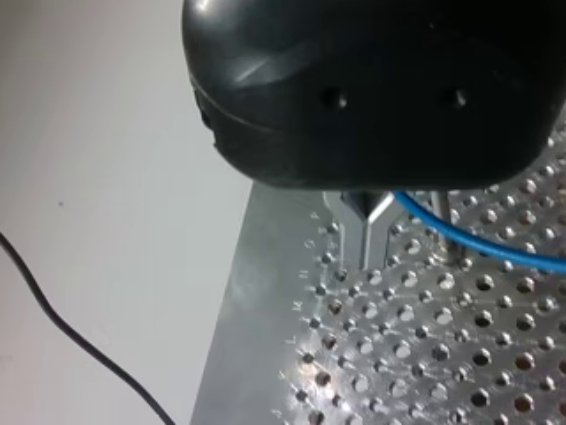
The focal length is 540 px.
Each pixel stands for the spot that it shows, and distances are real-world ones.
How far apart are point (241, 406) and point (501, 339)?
146 mm

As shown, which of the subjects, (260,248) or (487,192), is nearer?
(487,192)

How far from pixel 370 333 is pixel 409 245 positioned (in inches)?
2.27

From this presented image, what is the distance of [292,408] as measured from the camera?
0.952ft

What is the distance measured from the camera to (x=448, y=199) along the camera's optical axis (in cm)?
31.6

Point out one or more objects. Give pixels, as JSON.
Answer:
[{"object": "thin black wire", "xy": [48, 310]}]

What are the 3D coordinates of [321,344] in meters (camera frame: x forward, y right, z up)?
(0.302, 0.021, -0.075)

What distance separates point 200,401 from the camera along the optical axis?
0.310m

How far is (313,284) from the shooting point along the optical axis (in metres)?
0.320

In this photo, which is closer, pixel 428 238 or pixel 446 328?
pixel 446 328

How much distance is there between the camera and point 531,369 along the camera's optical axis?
0.258 meters

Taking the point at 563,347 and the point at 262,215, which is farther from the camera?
the point at 262,215

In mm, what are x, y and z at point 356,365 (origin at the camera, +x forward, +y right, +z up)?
(289, 40, -83)

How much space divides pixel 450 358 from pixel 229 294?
0.138 meters

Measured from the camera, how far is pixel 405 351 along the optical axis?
28.6 centimetres

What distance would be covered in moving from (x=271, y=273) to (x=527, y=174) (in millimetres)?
163

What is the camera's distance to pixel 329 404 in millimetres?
284

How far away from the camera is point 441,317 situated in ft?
0.946
